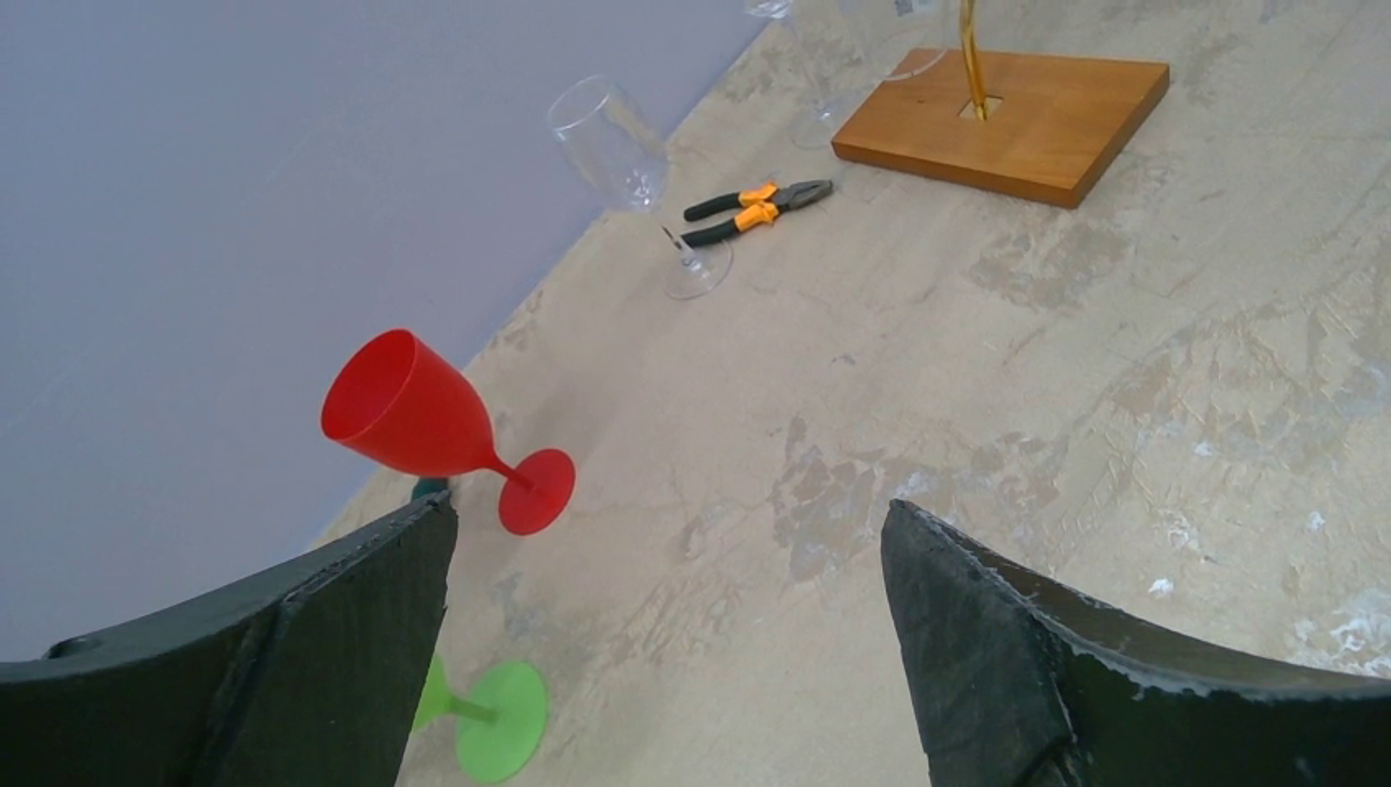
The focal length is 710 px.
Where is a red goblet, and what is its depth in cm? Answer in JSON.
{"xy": [402, 413], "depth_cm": 42.1}
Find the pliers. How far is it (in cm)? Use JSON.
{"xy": [770, 200], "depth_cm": 60.4}
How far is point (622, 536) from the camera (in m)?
0.495
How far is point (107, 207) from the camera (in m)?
0.490
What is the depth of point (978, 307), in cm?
46.0
